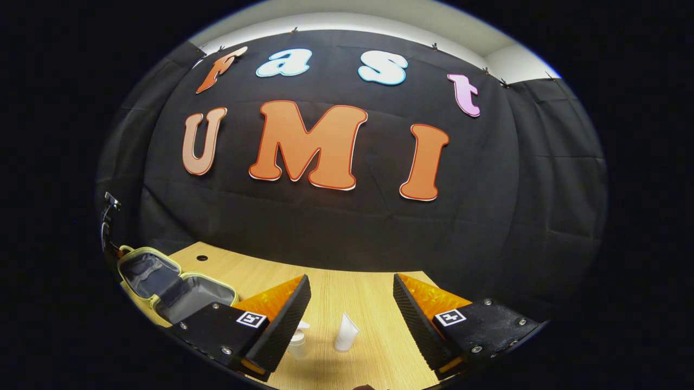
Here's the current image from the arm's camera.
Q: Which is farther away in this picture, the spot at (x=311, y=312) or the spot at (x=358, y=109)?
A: The spot at (x=358, y=109)
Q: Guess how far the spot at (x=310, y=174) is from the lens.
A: About 533 millimetres
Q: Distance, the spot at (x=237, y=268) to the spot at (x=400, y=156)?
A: About 748 millimetres
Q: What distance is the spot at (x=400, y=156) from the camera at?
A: About 543 millimetres
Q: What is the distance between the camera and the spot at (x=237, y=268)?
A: About 513 millimetres
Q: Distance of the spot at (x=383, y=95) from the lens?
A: About 498 millimetres
